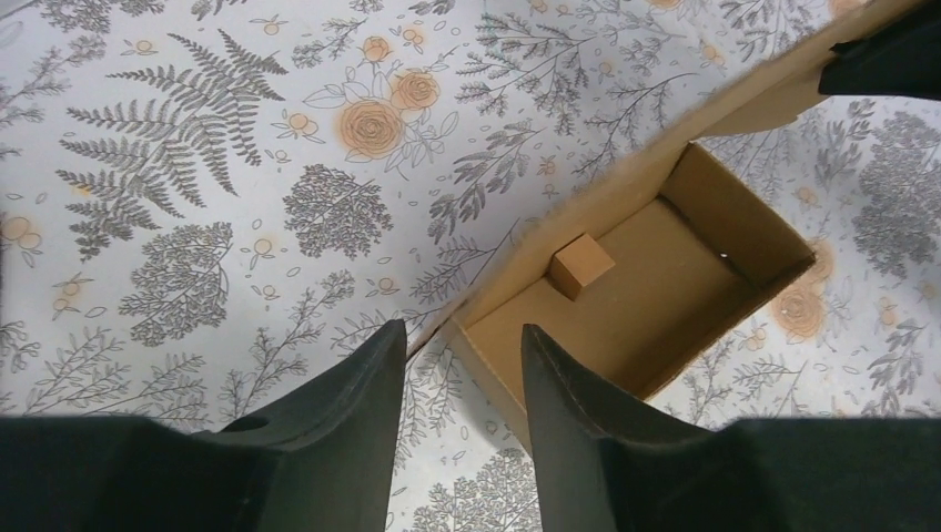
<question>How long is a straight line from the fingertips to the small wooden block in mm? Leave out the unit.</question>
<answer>143</answer>
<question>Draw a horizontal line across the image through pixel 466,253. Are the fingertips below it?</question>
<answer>yes</answer>
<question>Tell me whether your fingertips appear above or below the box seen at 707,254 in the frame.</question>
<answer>below</answer>
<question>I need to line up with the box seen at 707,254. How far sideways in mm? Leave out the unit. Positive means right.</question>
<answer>+156</answer>
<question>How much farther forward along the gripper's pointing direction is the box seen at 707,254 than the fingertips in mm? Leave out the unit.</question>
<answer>128</answer>
